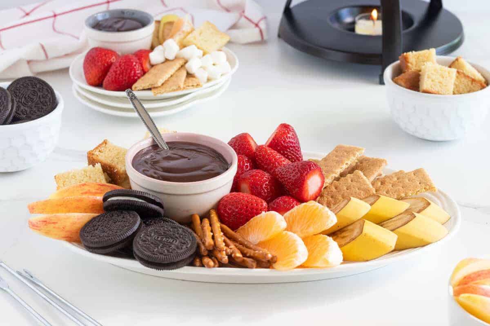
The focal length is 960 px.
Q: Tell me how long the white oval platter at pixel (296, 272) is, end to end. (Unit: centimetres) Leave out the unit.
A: 28.6
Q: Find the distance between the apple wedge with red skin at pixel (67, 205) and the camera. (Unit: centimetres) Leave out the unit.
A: 72.5
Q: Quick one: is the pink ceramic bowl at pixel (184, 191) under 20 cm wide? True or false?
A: True.
